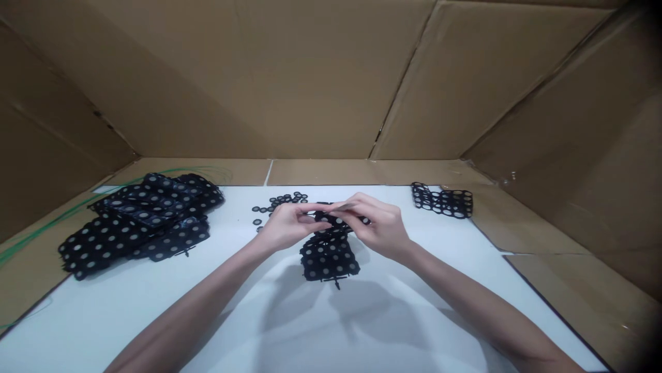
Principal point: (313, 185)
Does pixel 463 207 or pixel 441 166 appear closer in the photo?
pixel 463 207

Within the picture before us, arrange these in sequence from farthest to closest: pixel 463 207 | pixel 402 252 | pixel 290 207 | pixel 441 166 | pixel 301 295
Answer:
pixel 441 166, pixel 463 207, pixel 301 295, pixel 290 207, pixel 402 252

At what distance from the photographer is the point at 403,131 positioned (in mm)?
501

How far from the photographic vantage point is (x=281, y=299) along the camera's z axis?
0.25 m

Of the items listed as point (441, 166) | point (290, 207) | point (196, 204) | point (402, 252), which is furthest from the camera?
point (441, 166)

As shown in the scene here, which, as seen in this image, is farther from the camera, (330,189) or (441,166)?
(441,166)

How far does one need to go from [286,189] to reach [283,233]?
26.6cm

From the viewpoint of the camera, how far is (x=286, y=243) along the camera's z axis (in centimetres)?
19.8

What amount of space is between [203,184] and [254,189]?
0.12m

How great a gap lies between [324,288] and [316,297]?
0.02 metres

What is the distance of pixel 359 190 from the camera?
464 millimetres

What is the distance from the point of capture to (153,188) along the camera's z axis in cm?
32.1

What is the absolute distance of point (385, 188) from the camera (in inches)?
18.51

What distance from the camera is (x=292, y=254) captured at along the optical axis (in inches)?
12.08

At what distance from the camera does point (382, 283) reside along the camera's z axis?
10.80 inches

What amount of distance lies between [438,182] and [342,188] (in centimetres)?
29.6

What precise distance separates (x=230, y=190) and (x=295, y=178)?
0.604 ft

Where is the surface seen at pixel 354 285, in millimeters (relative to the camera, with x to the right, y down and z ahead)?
(67, 219, 269)

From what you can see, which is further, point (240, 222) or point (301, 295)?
point (240, 222)

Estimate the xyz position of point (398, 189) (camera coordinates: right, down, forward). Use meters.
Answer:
(0.243, 0.013, 0.469)

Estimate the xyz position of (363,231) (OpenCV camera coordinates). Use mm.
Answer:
(56, 68, 184)

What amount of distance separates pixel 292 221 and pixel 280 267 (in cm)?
15.6

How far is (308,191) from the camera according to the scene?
0.45 m
